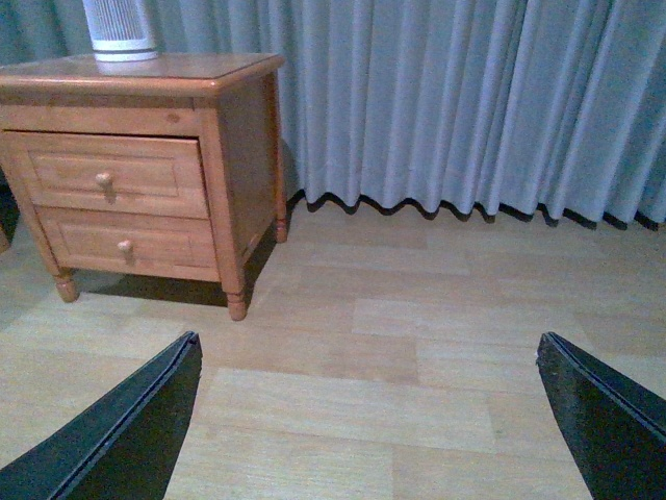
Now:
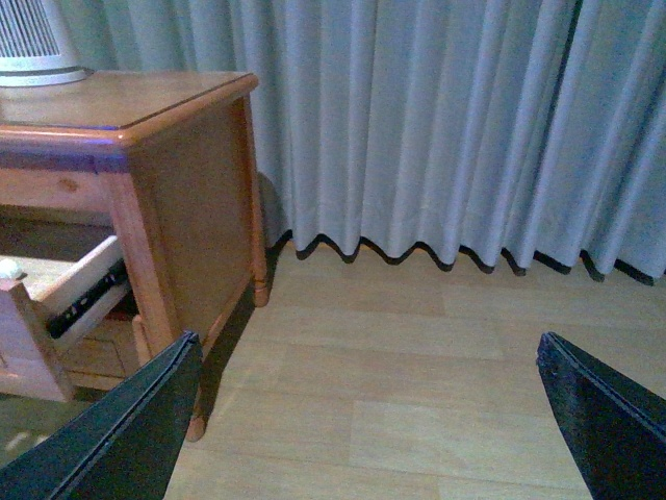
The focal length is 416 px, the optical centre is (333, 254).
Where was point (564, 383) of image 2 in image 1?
on the gripper
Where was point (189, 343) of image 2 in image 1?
on the gripper
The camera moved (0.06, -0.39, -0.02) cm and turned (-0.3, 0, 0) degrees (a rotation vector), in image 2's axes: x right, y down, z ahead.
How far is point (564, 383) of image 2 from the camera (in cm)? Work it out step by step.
Match in image 1: it moves with the camera, so can't triangulate
Estimated depth ≈ 9.0 cm
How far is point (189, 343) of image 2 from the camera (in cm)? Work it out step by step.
Match in image 1: it moves with the camera, so can't triangulate
Estimated depth ≈ 9.4 cm
